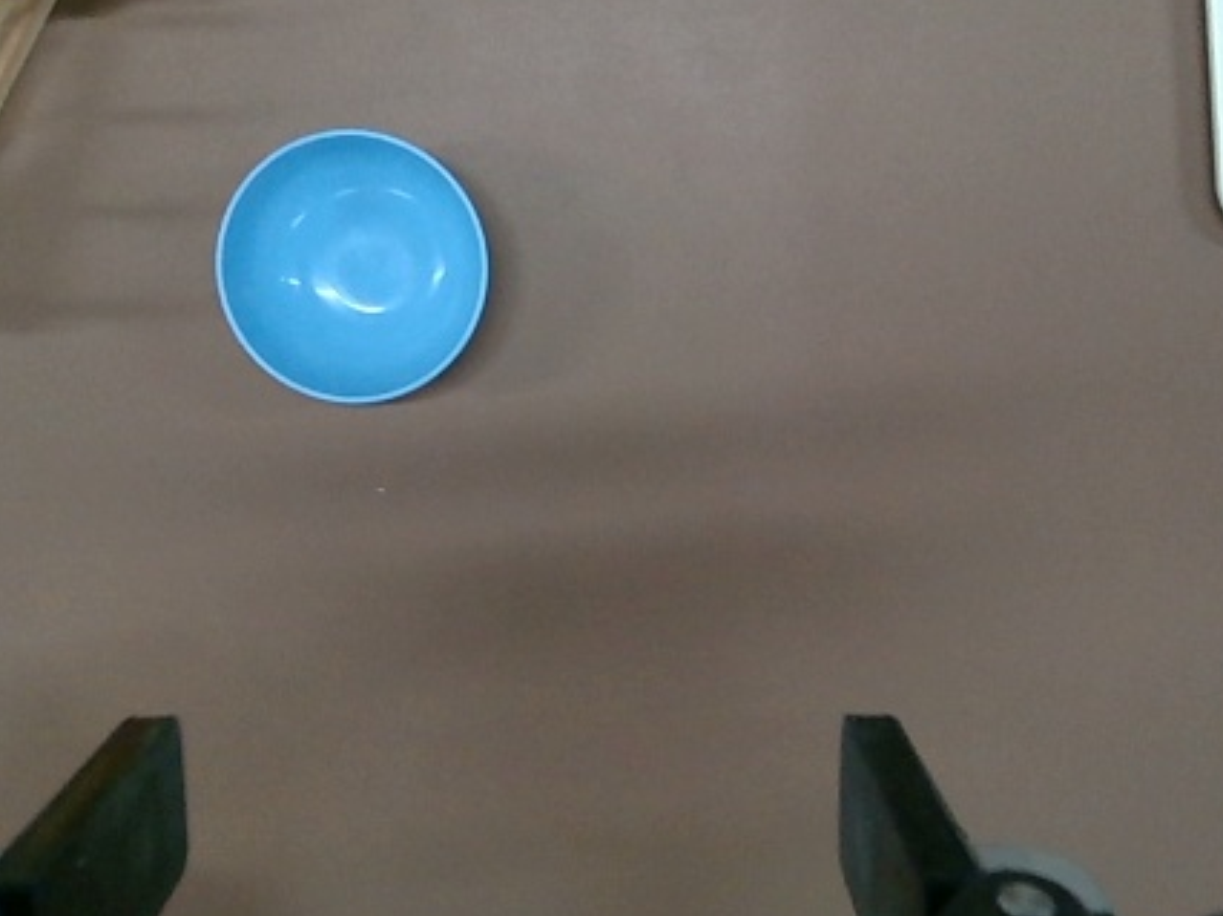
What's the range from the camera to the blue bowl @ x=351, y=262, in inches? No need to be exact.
23 inches

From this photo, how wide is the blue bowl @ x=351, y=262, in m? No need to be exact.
0.14 metres

